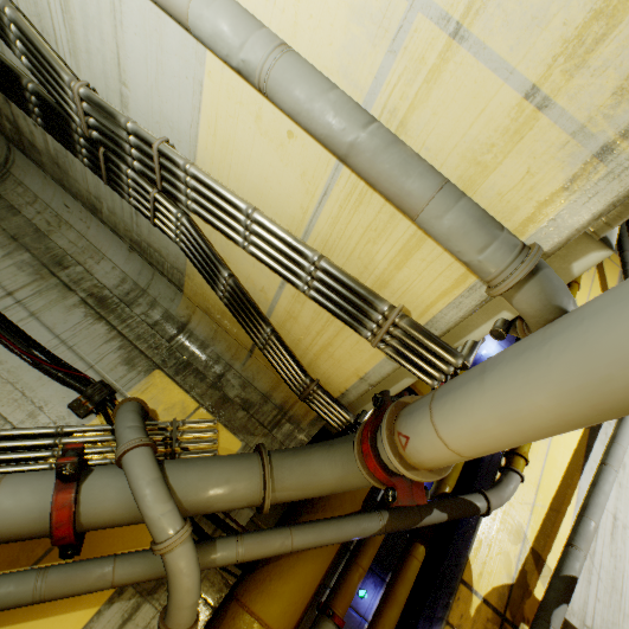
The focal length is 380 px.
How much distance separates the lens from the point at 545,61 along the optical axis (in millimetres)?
1450

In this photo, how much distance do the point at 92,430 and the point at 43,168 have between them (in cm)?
315

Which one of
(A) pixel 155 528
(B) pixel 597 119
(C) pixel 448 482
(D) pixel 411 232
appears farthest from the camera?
(C) pixel 448 482

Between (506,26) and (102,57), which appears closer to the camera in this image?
(506,26)

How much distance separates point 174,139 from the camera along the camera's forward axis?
2.99 m

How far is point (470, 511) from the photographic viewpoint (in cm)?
434

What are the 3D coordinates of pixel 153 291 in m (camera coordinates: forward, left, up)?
(4.70, 1.93, 0.26)

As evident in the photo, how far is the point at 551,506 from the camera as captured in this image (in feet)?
17.1

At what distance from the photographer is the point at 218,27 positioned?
190 centimetres

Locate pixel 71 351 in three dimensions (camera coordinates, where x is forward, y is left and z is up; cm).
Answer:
(420, 260, -40)

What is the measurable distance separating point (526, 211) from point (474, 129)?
1.49 feet

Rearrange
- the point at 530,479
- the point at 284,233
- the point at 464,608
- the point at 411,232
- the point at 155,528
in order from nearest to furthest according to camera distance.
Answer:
the point at 411,232
the point at 284,233
the point at 155,528
the point at 464,608
the point at 530,479

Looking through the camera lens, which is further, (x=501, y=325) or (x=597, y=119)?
(x=501, y=325)

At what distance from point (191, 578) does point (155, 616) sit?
32.2 inches

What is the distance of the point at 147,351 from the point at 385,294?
10.1 feet

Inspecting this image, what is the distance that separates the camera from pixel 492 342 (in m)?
7.12

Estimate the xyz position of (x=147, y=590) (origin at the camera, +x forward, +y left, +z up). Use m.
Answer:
(3.38, 1.49, -2.48)

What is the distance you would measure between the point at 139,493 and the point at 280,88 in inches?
117

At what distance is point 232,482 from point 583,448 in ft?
19.1

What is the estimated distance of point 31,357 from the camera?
3.96 metres

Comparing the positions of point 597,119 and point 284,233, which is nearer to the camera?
point 597,119

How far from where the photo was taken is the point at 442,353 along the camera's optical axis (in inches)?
96.2

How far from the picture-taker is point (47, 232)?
4.79 metres
